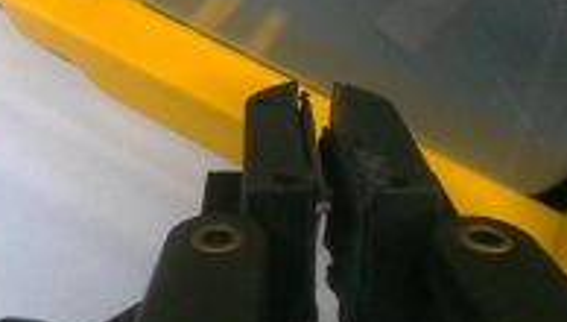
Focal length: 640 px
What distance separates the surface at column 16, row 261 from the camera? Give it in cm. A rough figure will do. 14 cm
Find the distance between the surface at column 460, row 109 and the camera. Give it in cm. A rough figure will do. 12 cm
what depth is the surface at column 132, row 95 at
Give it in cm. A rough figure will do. 15 cm
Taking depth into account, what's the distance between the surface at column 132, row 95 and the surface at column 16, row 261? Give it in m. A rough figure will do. 0.05 m
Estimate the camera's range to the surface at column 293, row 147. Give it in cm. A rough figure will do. 9 cm
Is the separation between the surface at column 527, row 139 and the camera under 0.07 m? No
